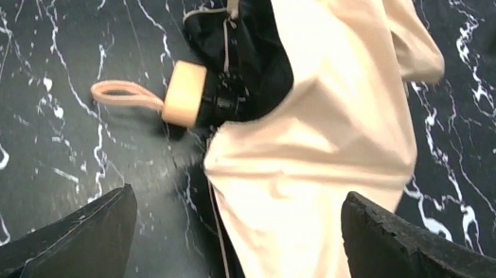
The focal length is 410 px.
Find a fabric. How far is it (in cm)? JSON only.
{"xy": [327, 147], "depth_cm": 25.5}
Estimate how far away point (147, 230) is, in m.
0.28
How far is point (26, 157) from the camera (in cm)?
26.9
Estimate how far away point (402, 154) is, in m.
0.27
